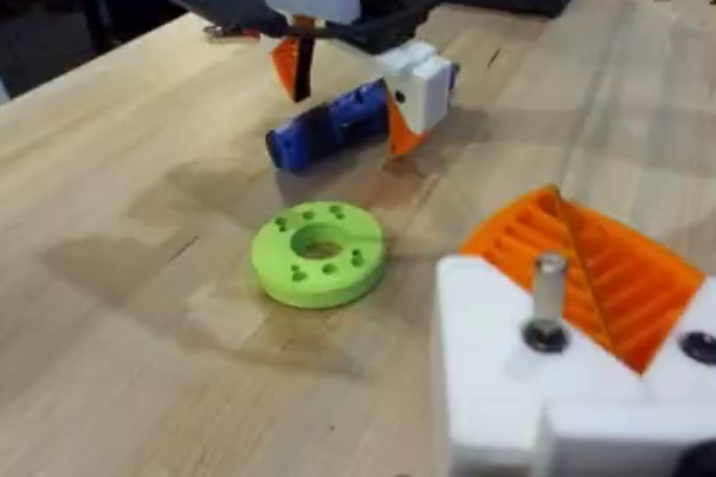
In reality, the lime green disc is 8.5 cm wide.
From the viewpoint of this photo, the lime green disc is 42.3 cm away.
